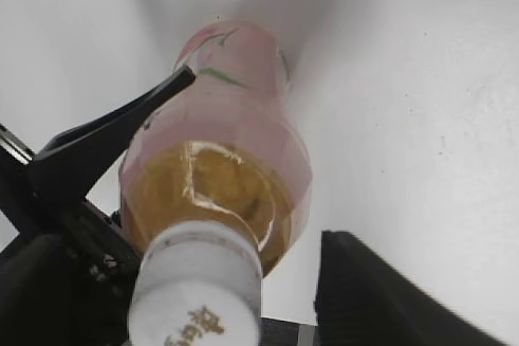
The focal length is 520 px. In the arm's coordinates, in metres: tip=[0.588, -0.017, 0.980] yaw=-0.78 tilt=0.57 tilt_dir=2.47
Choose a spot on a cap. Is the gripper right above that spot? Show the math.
Cap: at (196, 301)
Spot straight below the gripper: (193, 271)
Gap right in the picture ~ 0.004 m
Gap up in the picture ~ -0.003 m
Picture right, in the arm's axes = (cos(yaw), sin(yaw)) = (cos(-0.78), sin(-0.78)) = (0.711, -0.703)
Picture up, in the arm's axes = (-sin(yaw), cos(yaw)) = (0.703, 0.711)
Move = gap right * picture right + gap up * picture up = 0.004 * (0.711, -0.703) + (-0.003) * (0.703, 0.711) = (0.001, -0.005) m
Target = tip + move = (0.588, -0.017) + (0.001, -0.005) = (0.589, -0.022) m
Distance to move = sqrt(0.001**2 + (-0.005)**2) = 0.005 m
Lined up (within 0.02 m)? 0.005 < 0.02, so yes
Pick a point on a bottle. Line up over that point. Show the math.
Bottle: at (227, 162)
Spot straight below the gripper: (193, 271)
Gap right in the picture ~ -0.010 m (measured in the arm's xy plane; from this camera angle, the point appears right of the landing spot)
Gap up in the picture ~ 0.011 m
Picture right, in the arm's axes = (cos(yaw), sin(yaw)) = (cos(-0.78), sin(-0.78)) = (0.711, -0.703)
Picture up, in the arm's axes = (-sin(yaw), cos(yaw)) = (0.703, 0.711)
Move = gap right * picture right + gap up * picture up = -0.010 * (0.711, -0.703) + 0.011 * (0.703, 0.711) = (0.001, 0.015) m
Target = tip + move = (0.588, -0.017) + (0.001, 0.015) = (0.589, -0.002) m
Distance to move = sqrt(0.001**2 + 0.015**2) = 0.015 m
Lined up to begin with (within 0.02 m)? 0.015 < 0.02, so yes
